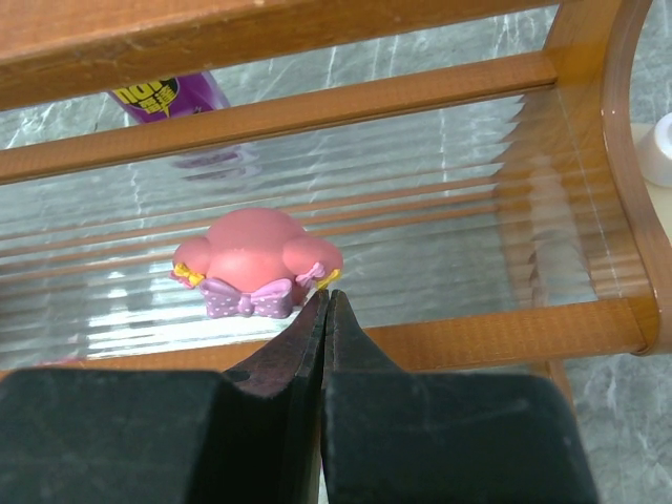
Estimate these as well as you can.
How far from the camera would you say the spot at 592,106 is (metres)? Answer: 0.167 metres
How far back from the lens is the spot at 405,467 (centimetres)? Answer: 2.9 centimetres
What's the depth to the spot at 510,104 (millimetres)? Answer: 213 millimetres
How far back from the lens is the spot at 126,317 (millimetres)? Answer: 361 millimetres
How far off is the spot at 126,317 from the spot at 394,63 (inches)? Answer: 13.7 inches
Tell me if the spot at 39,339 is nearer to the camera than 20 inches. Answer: Yes
